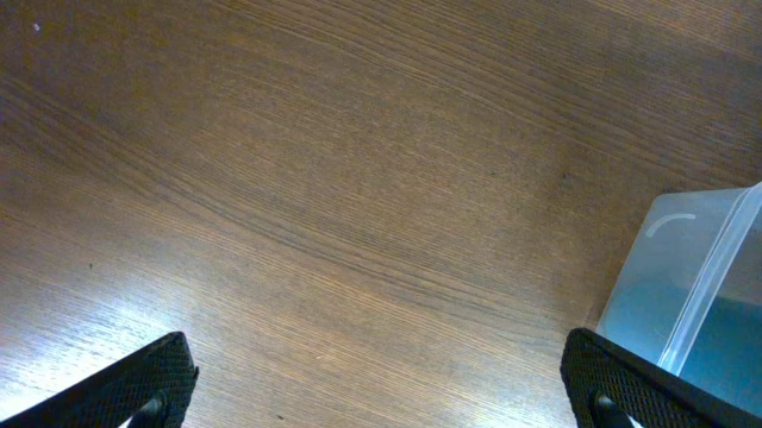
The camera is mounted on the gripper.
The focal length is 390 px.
**teleop check: sideways distance from claw to the container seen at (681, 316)?
Options: right: 16.5 cm | left: 16.5 cm**
right: 16.5 cm

**How far does the hand have to reach forward to get level with the container?
Options: 9.3 cm | 13.7 cm**
9.3 cm

